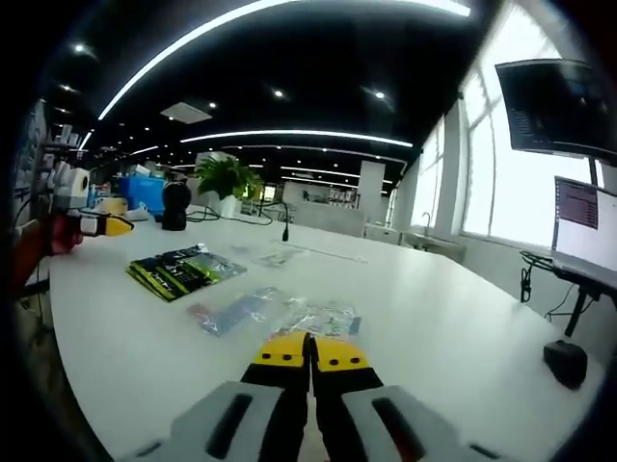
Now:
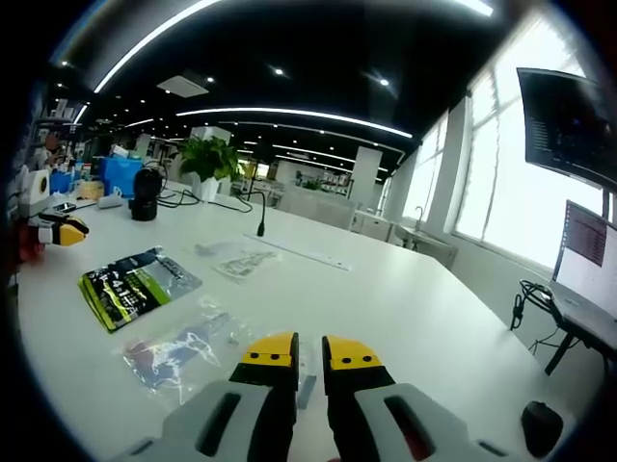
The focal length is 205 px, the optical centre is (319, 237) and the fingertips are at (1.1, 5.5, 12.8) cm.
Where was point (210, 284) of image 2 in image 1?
[253, 270]
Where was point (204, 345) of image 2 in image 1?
[256, 310]
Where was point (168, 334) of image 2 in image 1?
[224, 302]
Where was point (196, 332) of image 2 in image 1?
[247, 301]
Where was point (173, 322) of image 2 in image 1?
[226, 295]
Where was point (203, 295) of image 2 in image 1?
[249, 278]
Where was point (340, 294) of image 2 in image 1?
[364, 277]
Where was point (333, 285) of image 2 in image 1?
[356, 272]
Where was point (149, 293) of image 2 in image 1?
[202, 274]
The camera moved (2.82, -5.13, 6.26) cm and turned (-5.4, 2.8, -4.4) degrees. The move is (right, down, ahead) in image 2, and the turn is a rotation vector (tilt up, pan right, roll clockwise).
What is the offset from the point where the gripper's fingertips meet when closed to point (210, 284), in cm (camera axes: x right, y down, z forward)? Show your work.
In image 1: (253, 270)
Lens distortion: too large to triangulate
Estimated depth ≈ 26.0 cm
Right of the camera ≈ -15.7 cm
Down from the camera ≈ 6.9 cm
Offset = (right, down, depth) − fingertips = (-15.7, 6.9, 26.0) − (1.1, 5.5, 12.8) = (-16.8, 1.4, 13.2) cm
Is that point where the fingertips would close? no
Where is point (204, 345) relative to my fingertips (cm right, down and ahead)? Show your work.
In image 1: (256, 310)
Lens distortion: too large to triangulate
Estimated depth ≈ 15.6 cm
Right of the camera ≈ -11.2 cm
Down from the camera ≈ 10.6 cm
Offset = (right, down, depth) − fingertips = (-11.2, 10.6, 15.6) − (1.1, 5.5, 12.8) = (-12.3, 5.1, 2.8) cm
Is that point where the fingertips would close? no
